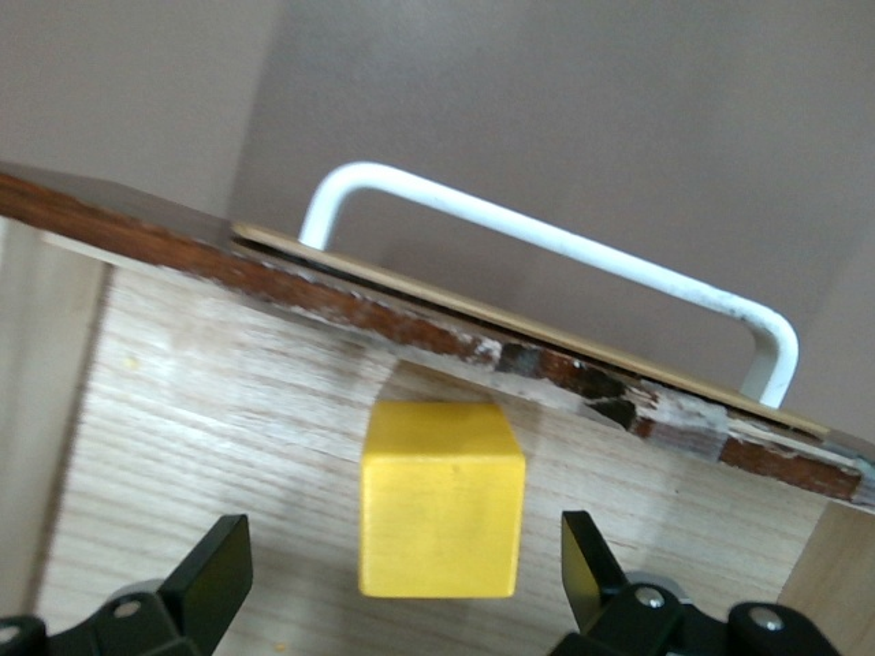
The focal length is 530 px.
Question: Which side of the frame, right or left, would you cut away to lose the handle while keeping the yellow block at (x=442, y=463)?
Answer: Right.

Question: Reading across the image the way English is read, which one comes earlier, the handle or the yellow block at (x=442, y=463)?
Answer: The yellow block.

